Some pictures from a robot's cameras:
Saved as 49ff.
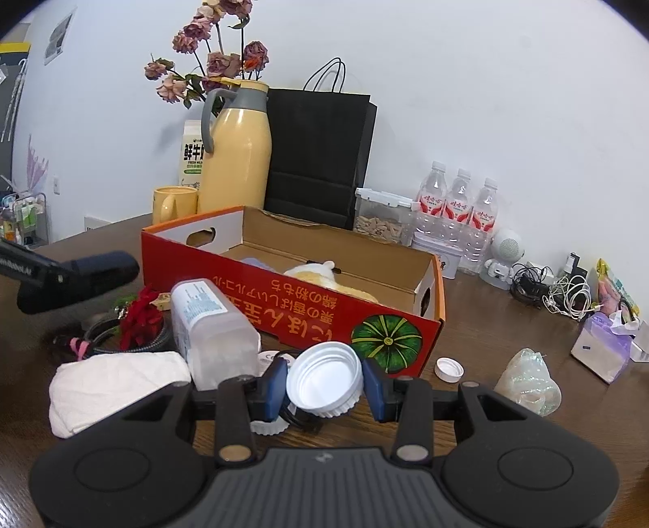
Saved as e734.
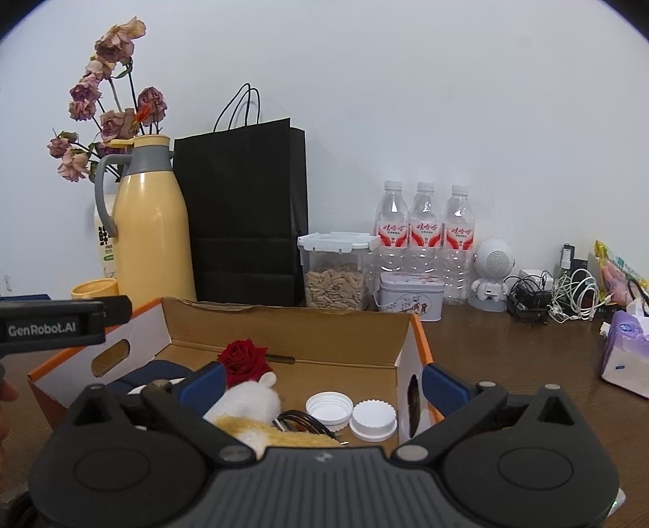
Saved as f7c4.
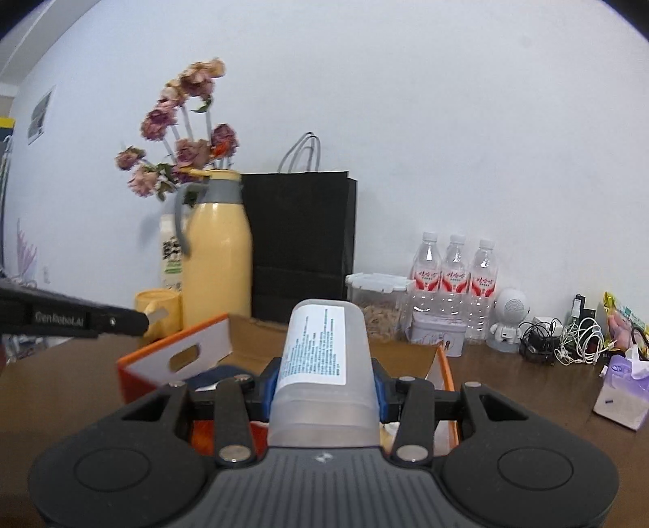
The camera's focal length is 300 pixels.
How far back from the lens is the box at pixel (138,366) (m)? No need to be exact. Its depth is about 0.28 m.
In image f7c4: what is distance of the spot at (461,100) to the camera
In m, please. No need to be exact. 0.54 m, roughly.
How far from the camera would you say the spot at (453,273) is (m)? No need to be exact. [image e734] Estimated at 0.52 m.
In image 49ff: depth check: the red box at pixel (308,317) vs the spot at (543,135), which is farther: The spot at (543,135) is the farther one.
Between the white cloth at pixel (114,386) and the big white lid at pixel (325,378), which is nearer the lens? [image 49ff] The closer one is the big white lid.
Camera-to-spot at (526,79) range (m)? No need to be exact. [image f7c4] Looks like 0.47 m.
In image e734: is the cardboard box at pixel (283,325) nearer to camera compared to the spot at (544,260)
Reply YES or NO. YES
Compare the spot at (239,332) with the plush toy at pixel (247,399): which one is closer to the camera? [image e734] the plush toy at pixel (247,399)
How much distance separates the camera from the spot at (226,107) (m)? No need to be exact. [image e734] I'd estimate 0.53 m.
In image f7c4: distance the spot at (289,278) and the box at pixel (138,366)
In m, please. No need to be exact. Roughly 0.37 m in a straight line.
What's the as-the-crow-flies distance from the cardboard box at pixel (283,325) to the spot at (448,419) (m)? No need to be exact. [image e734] I get 0.28 m.
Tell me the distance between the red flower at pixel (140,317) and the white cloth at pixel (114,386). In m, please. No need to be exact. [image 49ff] It's about 0.06 m.
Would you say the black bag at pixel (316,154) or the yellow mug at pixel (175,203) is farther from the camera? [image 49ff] Farther: the black bag
